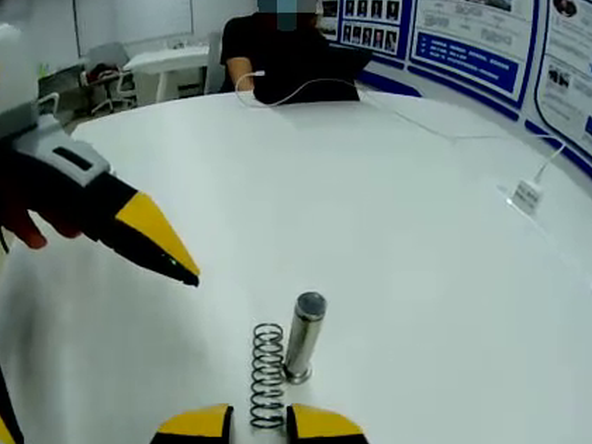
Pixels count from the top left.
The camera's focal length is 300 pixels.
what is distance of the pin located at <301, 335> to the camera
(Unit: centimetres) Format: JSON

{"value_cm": 10.2}

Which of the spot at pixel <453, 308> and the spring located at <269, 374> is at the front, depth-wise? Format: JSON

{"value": "spring located at <269, 374>"}

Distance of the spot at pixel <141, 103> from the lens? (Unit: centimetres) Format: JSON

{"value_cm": 226.0}

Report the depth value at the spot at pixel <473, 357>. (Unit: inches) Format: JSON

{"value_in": 5.7}

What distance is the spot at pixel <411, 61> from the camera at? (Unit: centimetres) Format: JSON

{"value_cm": 230.6}

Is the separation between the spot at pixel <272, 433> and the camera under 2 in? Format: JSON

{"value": false}

